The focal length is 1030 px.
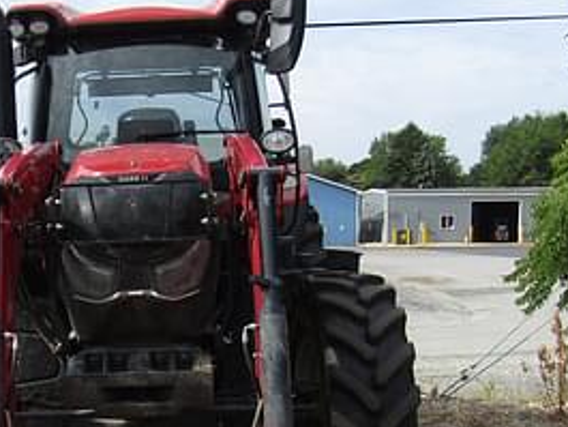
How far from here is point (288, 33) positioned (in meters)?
4.50

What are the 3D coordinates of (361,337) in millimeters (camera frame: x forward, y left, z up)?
(4304, -316, -517)

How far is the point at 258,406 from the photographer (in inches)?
166

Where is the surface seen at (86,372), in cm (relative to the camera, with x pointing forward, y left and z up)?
(439, 86, -69)

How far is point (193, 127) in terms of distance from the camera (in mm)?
5294

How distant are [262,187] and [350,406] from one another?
0.97 metres

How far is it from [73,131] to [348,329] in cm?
186

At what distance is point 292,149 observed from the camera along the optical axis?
4673mm

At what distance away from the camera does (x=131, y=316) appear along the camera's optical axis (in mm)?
4314

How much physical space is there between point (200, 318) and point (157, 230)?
48cm

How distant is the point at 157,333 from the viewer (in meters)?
4.40

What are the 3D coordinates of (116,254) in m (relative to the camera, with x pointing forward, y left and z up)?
(4.24, 0.70, -0.17)

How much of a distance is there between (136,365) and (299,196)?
1115 mm

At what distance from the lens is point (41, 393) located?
4542 mm

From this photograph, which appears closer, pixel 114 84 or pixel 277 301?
pixel 277 301

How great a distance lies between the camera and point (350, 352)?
14.0 ft

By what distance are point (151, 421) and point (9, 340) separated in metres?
0.96

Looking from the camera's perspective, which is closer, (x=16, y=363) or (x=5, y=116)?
(x=16, y=363)

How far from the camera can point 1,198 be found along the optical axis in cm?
389

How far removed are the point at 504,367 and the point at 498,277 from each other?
17.8 metres

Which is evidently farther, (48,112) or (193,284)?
(48,112)
